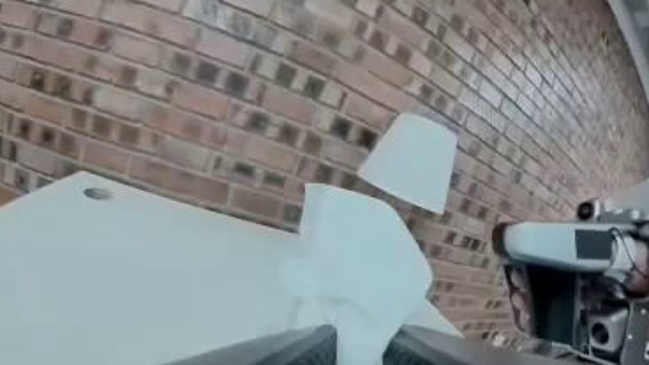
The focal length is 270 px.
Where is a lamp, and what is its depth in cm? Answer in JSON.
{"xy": [408, 163], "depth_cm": 49.1}
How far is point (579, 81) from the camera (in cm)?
84.7
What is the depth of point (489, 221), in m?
0.85
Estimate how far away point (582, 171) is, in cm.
98.6
